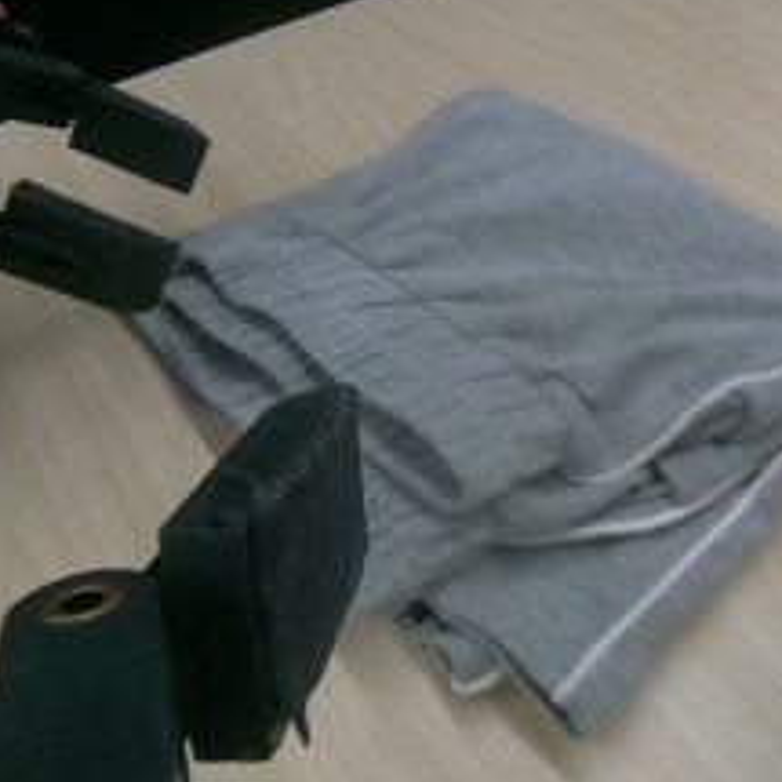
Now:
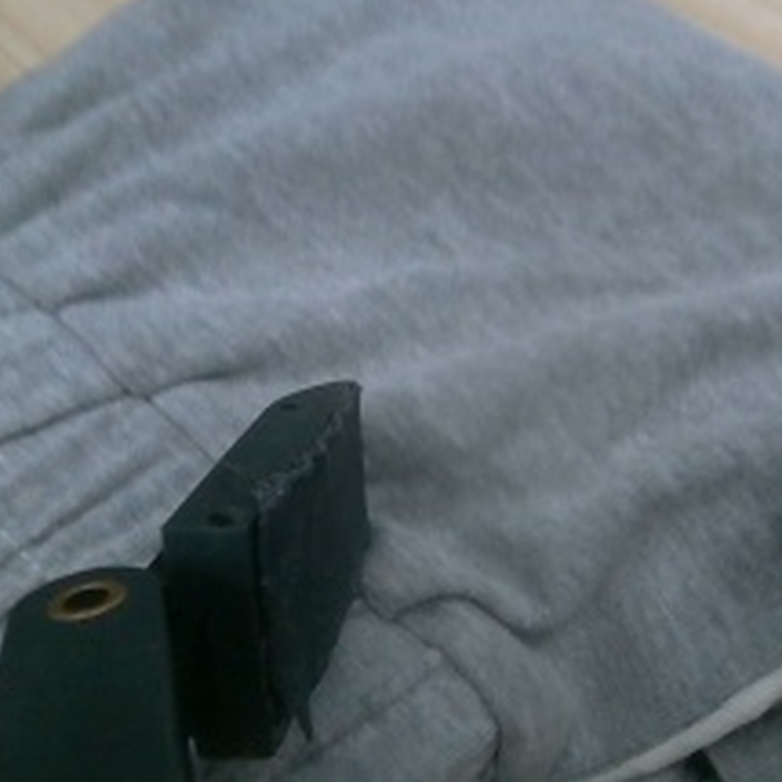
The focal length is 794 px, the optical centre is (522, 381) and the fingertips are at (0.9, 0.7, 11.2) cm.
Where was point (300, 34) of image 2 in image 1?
[487, 166]
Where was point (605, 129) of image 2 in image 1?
[637, 218]
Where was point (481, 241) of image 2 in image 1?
[574, 263]
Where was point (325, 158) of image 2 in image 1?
[505, 219]
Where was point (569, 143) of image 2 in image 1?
[619, 222]
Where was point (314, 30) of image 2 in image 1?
[495, 165]
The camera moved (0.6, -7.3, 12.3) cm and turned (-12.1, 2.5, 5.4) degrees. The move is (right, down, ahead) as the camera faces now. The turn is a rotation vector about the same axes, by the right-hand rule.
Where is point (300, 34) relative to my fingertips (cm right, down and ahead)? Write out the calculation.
In image 1: (487, 166)
Lens distortion: small
Corrected for the turn = (487, 166) rotated by (12.1, -2.5, -5.4) degrees = (417, -22)
Shift in x = 417 - 300 = 117 px
Pixels from centre = 417 - 522 = -105 px
Depth = (focal length * move right - pixels from centre * move ahead) / shift = (794 * 0.6 - (-105) * 12.3) / 117 = (476.4 - (-1291.5)) / 117 = 1767.9 / 117 = 15.1 cm
Right of the camera = (x - centre x) * depth / focal length = (300 - 522) * 15.1 / 794 = -4.2 cm
Down from the camera = (y - centre y) * depth / focal length = (34 - 381) * 15.1 / 794 = -6.6 cm
From the fingertips = (right, down, depth) - fingertips = (-4.2, -6.6, 15.1) - (0.9, 0.7, 11.2) = (-5.1, -7.3, 3.9) cm
Between the fingers? no
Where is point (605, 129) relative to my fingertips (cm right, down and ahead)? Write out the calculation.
In image 1: (637, 218)
Lens distortion: small
Corrected for the turn = (637, 218) rotated by (12.1, -2.5, -5.4) degrees = (584, 25)
Shift in y = 25 - 129 = -104 px
Pixels from centre = 25 - 381 = -356 px
Depth = (focal length * move down - pixels from centre * move ahead) / shift = (794 * (-7.3) - (-356) * 12.3) / (-104) = (-5796.2 - (-4378.8)) / (-104) = -1417.4 / (-104) = 13.6 cm
Right of the camera = (x - centre x) * depth / focal length = (605 - 522) * 13.6 / 794 = 1.4 cm
Down from the camera = (y - centre y) * depth / focal length = (129 - 381) * 13.6 / 794 = -4.3 cm
From the fingertips = (right, down, depth) - fingertips = (1.4, -4.3, 13.6) - (0.9, 0.7, 11.2) = (0.5, -5.0, 2.4) cm
Between the fingers? no
